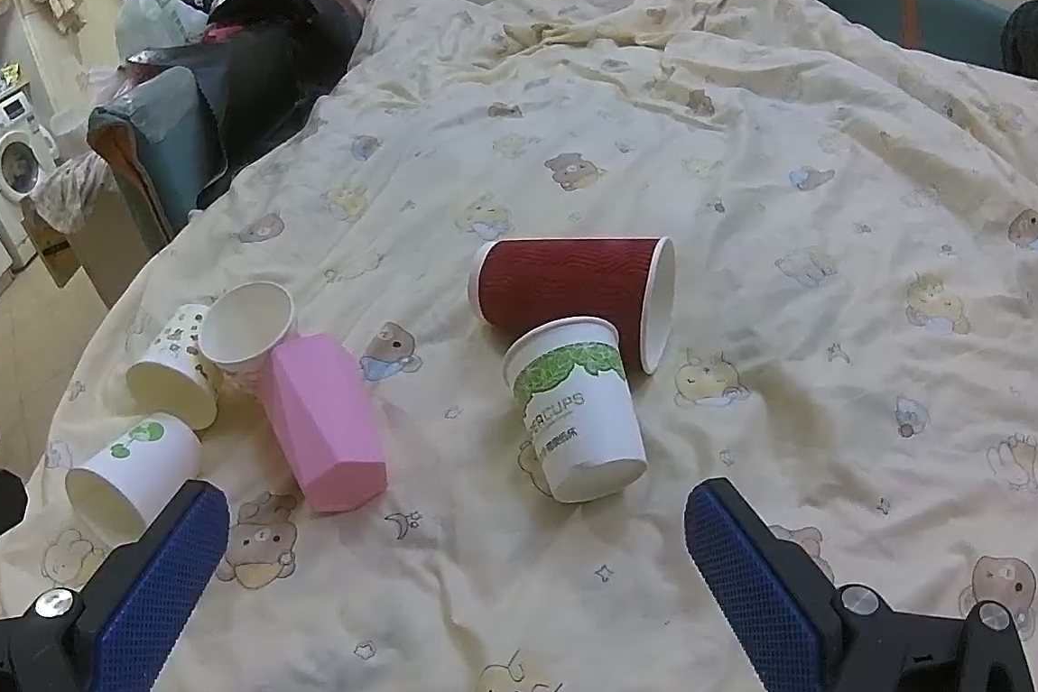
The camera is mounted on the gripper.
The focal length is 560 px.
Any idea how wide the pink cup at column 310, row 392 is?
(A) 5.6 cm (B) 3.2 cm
A

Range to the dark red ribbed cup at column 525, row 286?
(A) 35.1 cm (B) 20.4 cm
A

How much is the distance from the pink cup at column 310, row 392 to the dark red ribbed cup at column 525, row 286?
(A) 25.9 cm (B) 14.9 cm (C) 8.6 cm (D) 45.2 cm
B

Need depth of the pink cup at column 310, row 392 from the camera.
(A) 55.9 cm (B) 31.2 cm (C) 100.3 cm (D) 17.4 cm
B

